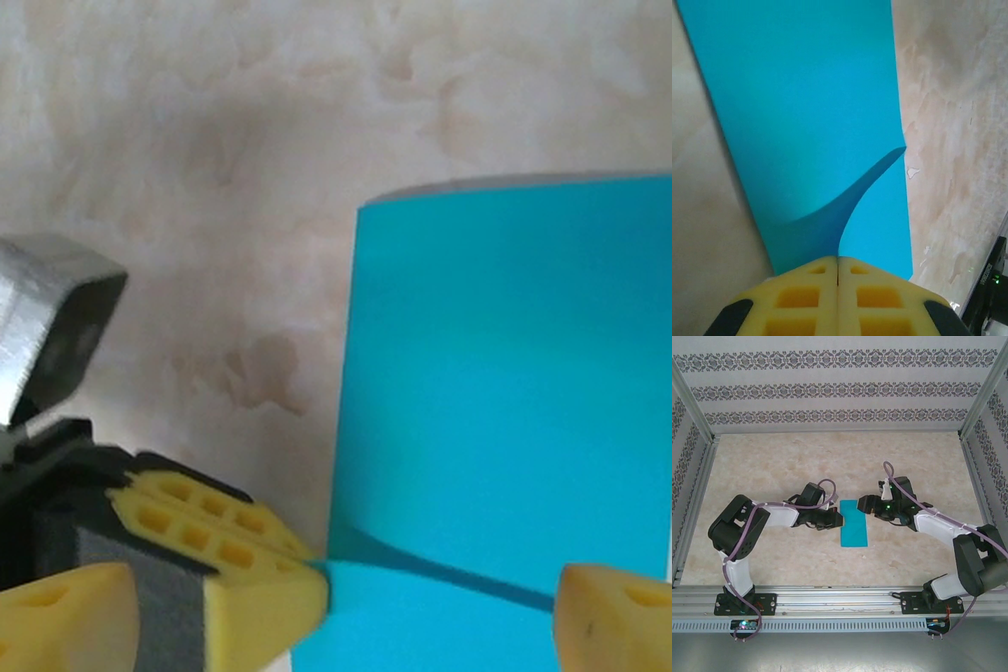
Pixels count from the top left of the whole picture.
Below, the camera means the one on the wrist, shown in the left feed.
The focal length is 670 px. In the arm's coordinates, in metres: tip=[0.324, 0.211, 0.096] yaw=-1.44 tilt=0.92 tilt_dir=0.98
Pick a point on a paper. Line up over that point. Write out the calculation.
Paper: pixel (531, 355)
Where the gripper would land: (601, 523)
Error right in the image ≈ -0.016 m
Error up in the image ≈ 0.039 m
Image right, in the arm's axes = (cos(yaw), sin(yaw)) = (cos(-1.44), sin(-1.44)) = (0.130, -0.991)
Image up, in the arm's axes = (-sin(yaw), cos(yaw)) = (0.991, 0.130)
Move = error right × image right + error up × image up = -0.016 × (0.130, -0.991) + 0.039 × (0.991, 0.130) = (0.037, 0.021) m
Target = tip + move = (0.324, 0.211) + (0.037, 0.021) = (0.361, 0.232) m
Distance to move = √(0.037² + 0.021²) = 0.043 m
Lined up before moving (within 0.02 m)? 0.043 ≥ 0.02, so no
